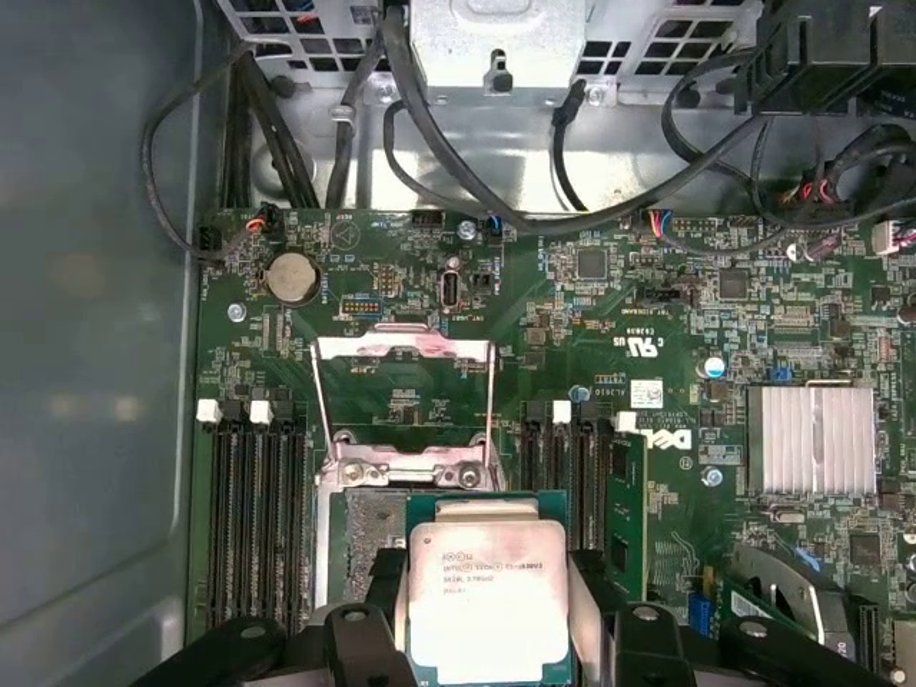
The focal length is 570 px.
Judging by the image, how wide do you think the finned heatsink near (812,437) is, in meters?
Around 0.047 m

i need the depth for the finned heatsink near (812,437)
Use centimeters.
Around 21.8 cm

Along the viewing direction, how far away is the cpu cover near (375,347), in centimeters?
Around 23.1 cm

